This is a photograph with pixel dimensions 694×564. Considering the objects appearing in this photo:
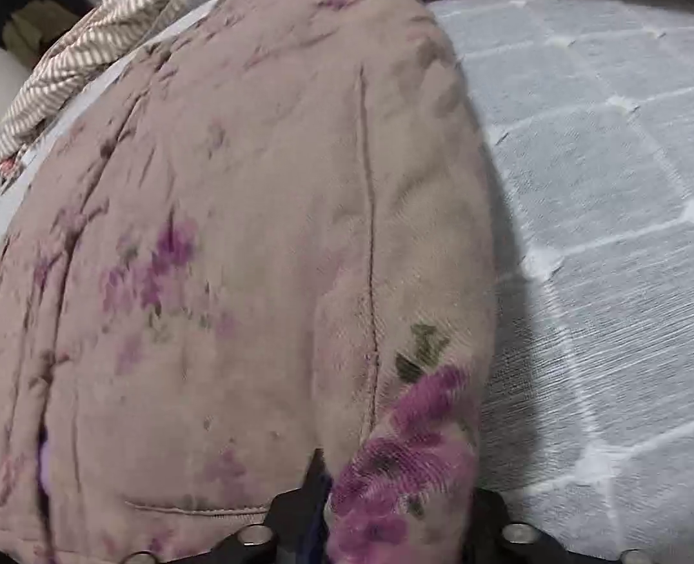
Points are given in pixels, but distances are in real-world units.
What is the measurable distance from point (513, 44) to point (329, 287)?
0.193 metres

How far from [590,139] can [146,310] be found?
0.679 feet

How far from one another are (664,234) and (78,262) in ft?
1.060

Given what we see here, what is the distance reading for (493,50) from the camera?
0.639 feet

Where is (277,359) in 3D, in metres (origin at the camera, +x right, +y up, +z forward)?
(-0.022, -0.024, 0.122)

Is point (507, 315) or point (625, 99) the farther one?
point (625, 99)

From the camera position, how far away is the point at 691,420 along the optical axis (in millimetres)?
82

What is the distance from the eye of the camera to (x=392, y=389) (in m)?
0.081

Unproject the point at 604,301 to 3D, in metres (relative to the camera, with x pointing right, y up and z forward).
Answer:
(0.084, -0.003, 0.112)

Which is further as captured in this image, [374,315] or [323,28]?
[323,28]

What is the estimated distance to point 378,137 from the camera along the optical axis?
0.135 m

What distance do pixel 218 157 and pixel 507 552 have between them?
0.665 ft

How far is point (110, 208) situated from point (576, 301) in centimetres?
27.4

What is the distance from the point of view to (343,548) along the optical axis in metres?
0.063

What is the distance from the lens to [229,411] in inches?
4.75

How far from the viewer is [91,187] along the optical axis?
0.291 metres

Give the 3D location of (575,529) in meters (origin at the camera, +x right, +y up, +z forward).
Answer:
(0.066, -0.070, 0.085)

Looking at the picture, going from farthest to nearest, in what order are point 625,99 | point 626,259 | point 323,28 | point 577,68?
point 323,28, point 577,68, point 625,99, point 626,259

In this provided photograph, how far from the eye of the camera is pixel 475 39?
206mm

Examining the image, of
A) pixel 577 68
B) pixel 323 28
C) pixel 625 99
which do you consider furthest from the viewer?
pixel 323 28

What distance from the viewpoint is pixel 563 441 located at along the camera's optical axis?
99 millimetres

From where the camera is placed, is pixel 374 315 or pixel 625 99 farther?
pixel 625 99

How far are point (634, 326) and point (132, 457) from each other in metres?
0.190
